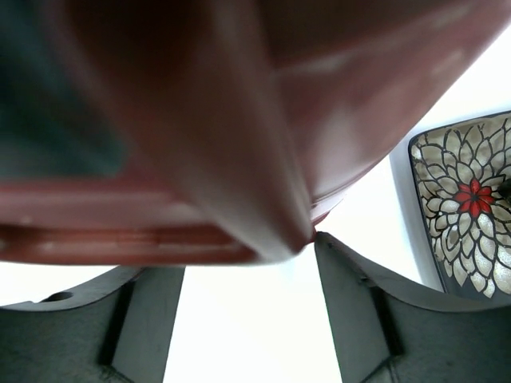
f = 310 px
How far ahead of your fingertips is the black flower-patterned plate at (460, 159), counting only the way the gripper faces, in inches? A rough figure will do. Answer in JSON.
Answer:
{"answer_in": 4}
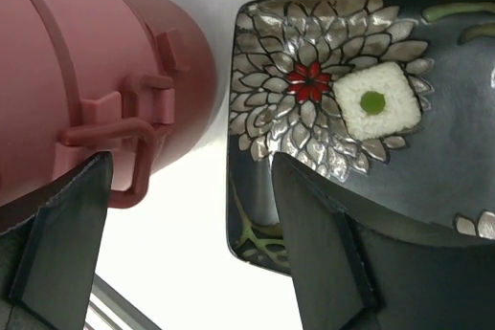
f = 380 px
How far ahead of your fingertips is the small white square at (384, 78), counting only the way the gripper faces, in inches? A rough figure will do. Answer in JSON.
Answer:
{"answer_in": 3}
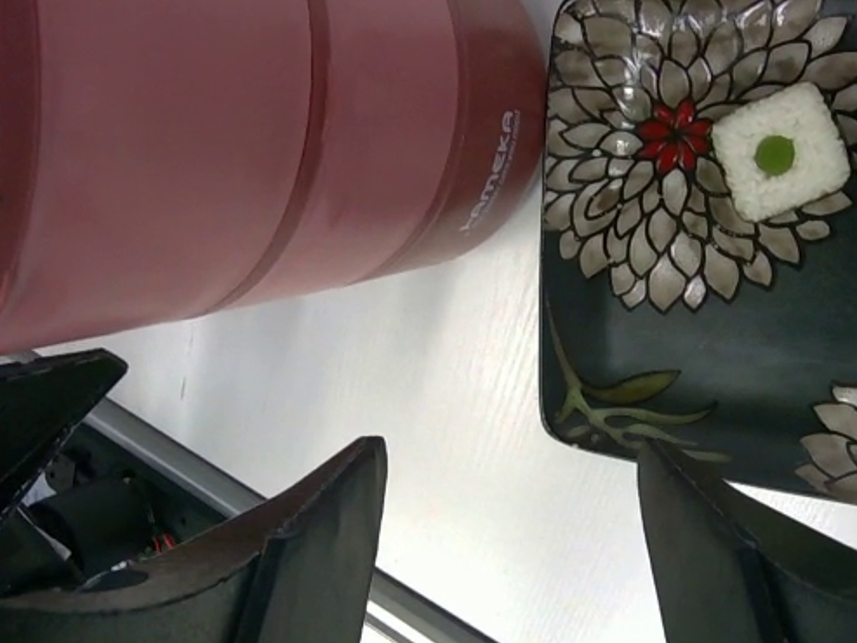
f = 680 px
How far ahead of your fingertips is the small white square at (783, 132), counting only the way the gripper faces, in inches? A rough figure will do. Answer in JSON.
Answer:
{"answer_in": 5}
